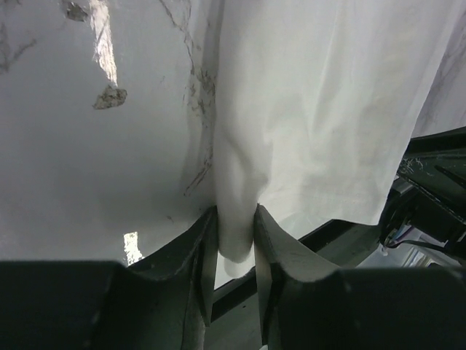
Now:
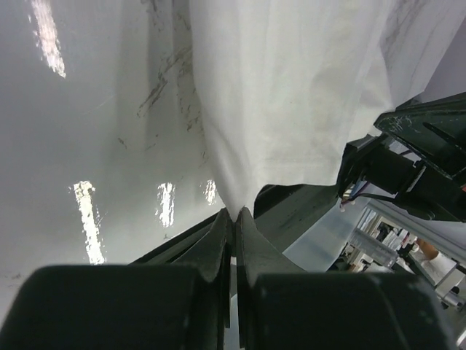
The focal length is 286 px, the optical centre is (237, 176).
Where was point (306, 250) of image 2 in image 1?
hidden
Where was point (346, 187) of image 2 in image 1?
[388, 232]
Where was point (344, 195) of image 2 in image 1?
[387, 239]
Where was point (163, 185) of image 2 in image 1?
hidden
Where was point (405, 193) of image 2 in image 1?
[455, 243]
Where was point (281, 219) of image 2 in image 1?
hidden
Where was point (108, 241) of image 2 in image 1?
hidden
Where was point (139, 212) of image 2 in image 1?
hidden
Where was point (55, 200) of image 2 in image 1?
hidden
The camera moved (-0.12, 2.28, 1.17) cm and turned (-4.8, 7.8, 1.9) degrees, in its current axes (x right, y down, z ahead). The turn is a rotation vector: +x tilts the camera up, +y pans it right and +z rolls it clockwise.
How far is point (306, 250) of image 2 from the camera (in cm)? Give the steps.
In image 1: hidden, so can't triangulate
Depth: about 49.5 cm
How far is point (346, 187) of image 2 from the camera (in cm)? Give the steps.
In image 1: (388, 232)
Lens distortion: small
With the camera's turn undone = (388, 232) rotated by (4.8, -7.8, -1.9) degrees = (341, 201)
Shift in y = 201 - 187 = 14 px
Pixels from centre = 201 - 176 = 25 px
Depth = (focal length * move down - pixels from centre * move ahead) / shift = (286 * 2.28 - 25 * 1.17) / 14 = (652.08 - 29.25) / 14 = 622.83 / 14 = 44.5 cm
